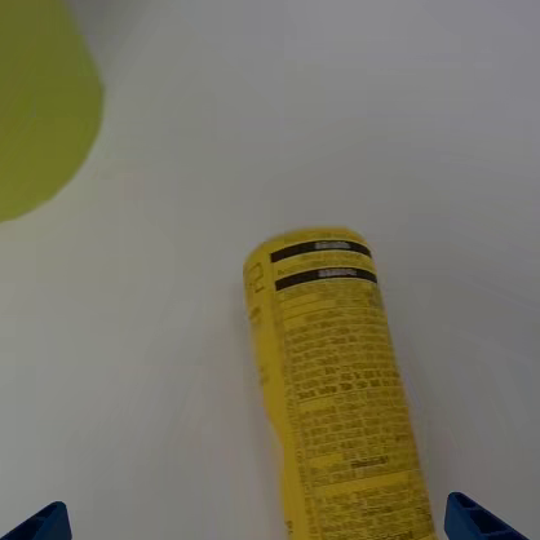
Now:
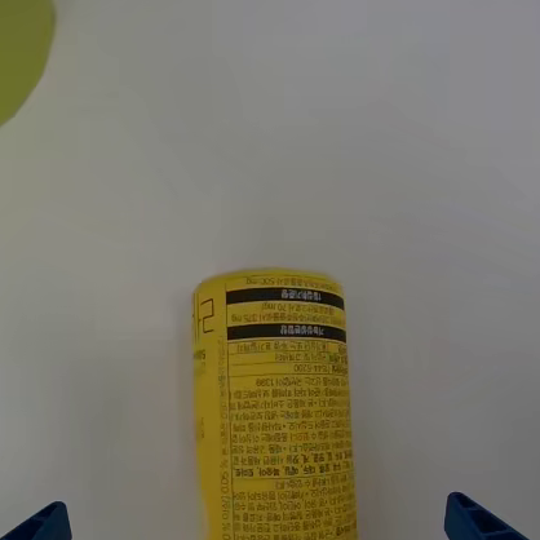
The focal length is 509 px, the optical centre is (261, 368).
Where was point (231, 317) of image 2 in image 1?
[277, 272]
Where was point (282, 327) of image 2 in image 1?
[320, 272]
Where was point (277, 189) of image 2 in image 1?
[300, 185]
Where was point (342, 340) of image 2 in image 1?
[373, 281]
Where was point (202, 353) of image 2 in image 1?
[256, 309]
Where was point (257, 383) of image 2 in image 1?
[306, 319]
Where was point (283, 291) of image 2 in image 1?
[316, 243]
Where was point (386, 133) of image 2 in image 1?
[386, 124]
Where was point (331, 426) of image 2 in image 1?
[375, 349]
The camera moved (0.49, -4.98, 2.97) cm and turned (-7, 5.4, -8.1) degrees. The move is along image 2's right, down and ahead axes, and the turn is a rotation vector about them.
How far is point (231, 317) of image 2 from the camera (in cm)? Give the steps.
Match in image 1: (277, 272)
Lens distortion: small
Corrected for the turn = (277, 272) rotated by (7, -5.4, 8.1) degrees = (247, 206)
Parallax in y = 206 - 317 = -111 px
Pixels from centre = 206 - 368 = -162 px
Depth = (focal length · move down - pixels from centre · move ahead) / parallax = (509 · (-4.98) - (-162) · 2.97) / (-111) = (-2534.82 - (-481.14)) / (-111) = -2053.68 / (-111) = 18.5 cm
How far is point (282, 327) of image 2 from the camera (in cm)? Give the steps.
Match in image 1: (320, 272)
Lens distortion: small
Corrected for the turn = (320, 272) rotated by (7, -5.4, 8.1) degrees = (291, 213)
Parallax in y = 213 - 327 = -114 px
Pixels from centre = 213 - 368 = -155 px
Depth = (focal length · move down - pixels from centre · move ahead) / parallax = (509 · (-4.98) - (-155) · 2.97) / (-114) = (-2534.82 - (-460.35)) / (-114) = -2074.47 / (-114) = 18.2 cm
